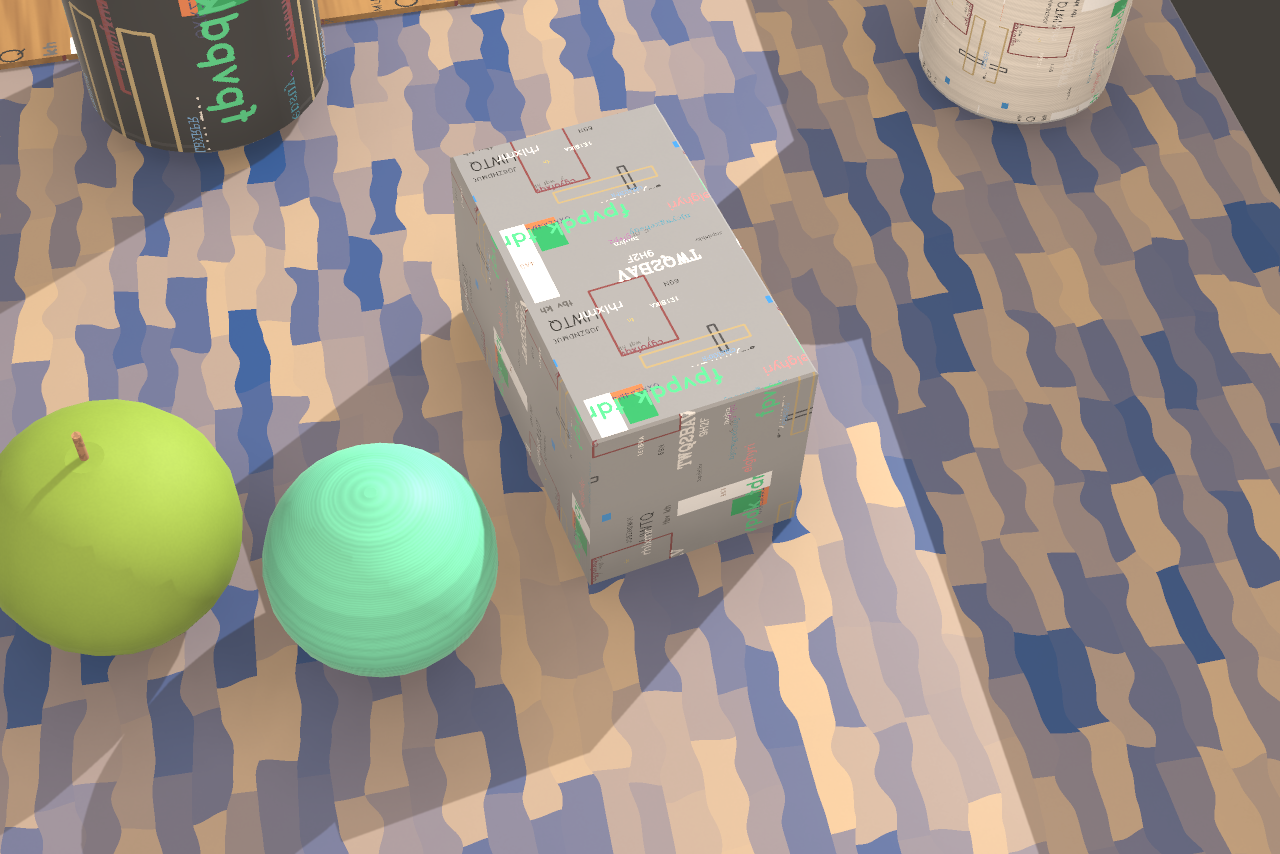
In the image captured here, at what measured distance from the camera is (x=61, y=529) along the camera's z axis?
469 millimetres

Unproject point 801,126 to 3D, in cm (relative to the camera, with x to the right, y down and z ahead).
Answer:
(6.1, -11.4, 66.3)

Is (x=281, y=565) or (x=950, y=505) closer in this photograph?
(x=281, y=565)

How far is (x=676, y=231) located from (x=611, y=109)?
15.3 cm

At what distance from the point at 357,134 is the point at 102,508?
22.8cm

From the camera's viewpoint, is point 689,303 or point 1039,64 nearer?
point 689,303

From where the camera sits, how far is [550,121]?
2.169 feet

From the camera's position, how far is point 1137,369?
23.46 inches

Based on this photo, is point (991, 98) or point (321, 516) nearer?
point (321, 516)

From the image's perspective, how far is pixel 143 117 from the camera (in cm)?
62.3

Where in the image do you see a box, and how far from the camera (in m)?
(630, 341), 0.501 m

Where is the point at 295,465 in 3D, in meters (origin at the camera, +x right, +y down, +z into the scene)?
(-0.110, 0.012, 0.562)

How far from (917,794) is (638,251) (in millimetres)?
177

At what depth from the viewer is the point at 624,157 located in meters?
0.55

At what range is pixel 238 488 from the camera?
0.56 metres

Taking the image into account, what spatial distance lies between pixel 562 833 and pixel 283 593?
4.02 inches

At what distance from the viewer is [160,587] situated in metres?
0.48

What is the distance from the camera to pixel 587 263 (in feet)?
1.70
